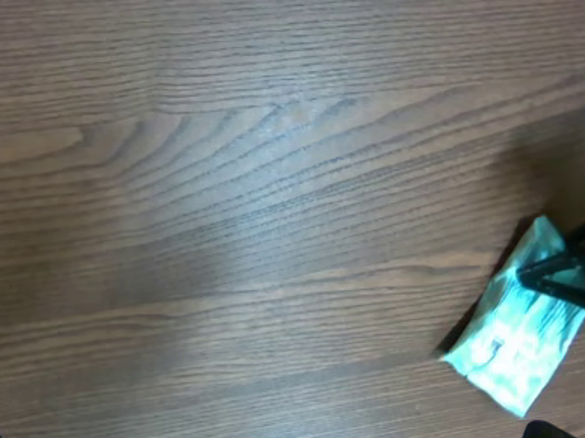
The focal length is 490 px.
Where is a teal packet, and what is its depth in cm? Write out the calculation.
Location: (508, 352)
Edges: (486, 287), (571, 343)
Span in the image = sqrt((571 - 486)^2 + (343 - 287)^2) = 102 px
Real span: about 8.0 cm
Distance = focal length * real span / span in the image = 490 * 8.0 / 102 = 38.4 cm
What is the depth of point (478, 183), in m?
0.366
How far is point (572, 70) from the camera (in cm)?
36.4
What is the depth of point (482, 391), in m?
0.393
